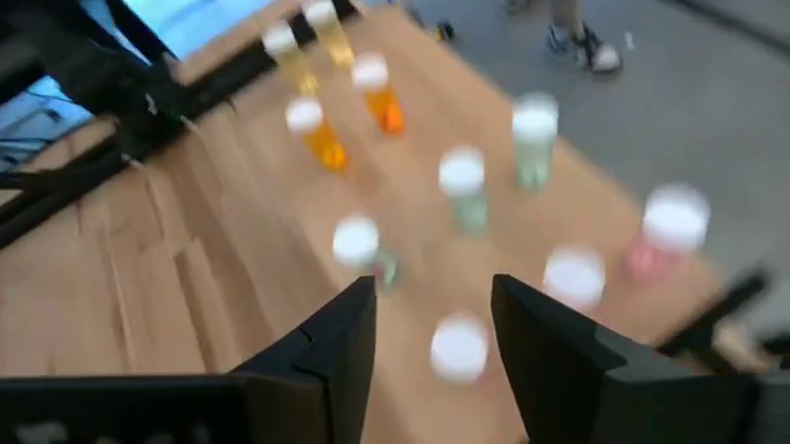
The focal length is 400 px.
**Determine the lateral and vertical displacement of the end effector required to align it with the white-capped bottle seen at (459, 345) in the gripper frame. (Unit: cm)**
Right: 1.6 cm, down: 6.5 cm.

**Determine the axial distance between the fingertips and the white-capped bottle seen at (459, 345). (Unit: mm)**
Roughly 59 mm.

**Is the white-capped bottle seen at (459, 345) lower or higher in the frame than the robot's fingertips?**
Lower.

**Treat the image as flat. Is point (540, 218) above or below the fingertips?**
Above.

